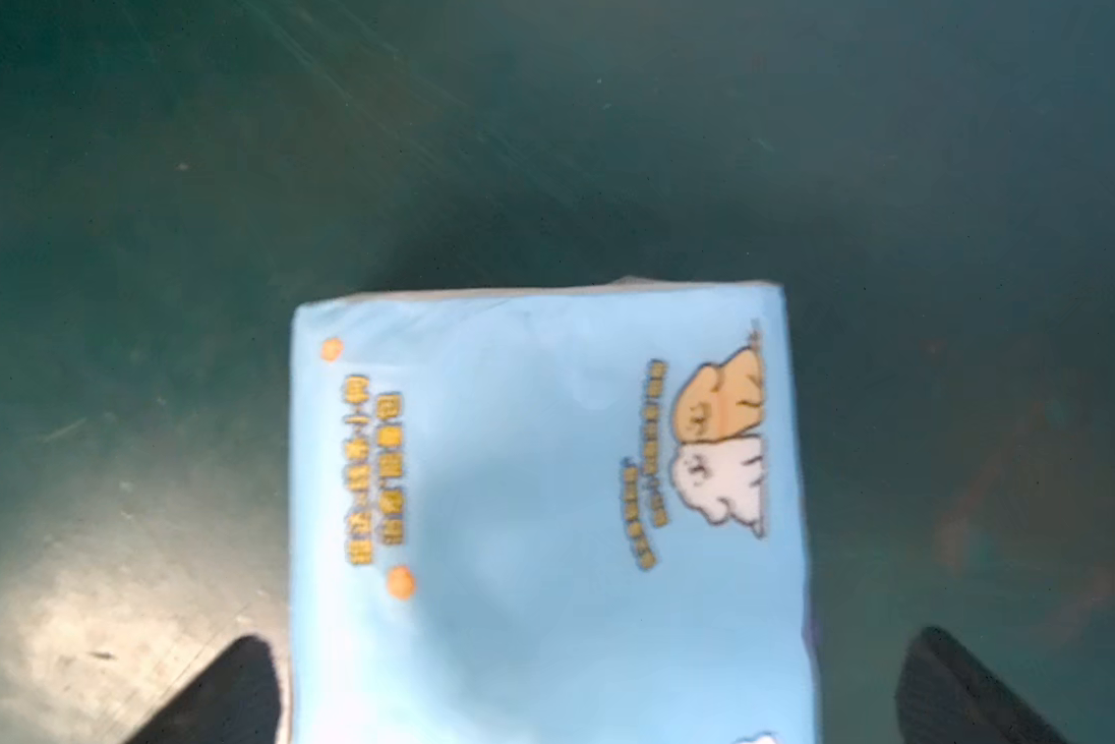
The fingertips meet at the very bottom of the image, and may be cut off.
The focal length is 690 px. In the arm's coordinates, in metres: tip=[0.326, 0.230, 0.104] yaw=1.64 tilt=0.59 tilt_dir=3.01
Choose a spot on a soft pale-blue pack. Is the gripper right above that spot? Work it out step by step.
Soft pale-blue pack: at (548, 561)
Where the gripper would land: (556, 636)
Error right in the image ~ -0.002 m
Error up in the image ~ 0.011 m
Image right, in the arm's axes = (cos(yaw), sin(yaw)) = (cos(1.64), sin(1.64)) = (-0.069, 0.998)
Image up, in the arm's axes = (-sin(yaw), cos(yaw)) = (-0.998, -0.069)
Move = error right * image right + error up * image up = -0.002 * (-0.069, 0.998) + 0.011 * (-0.998, -0.069) = (-0.011, -0.003) m
Target = tip + move = (0.326, 0.230) + (-0.011, -0.003) = (0.315, 0.227) m
Length of the move = sqrt((-0.011)**2 + (-0.003)**2) = 0.011 m
Lined up (within 0.02 m)? 0.011 < 0.02, so yes
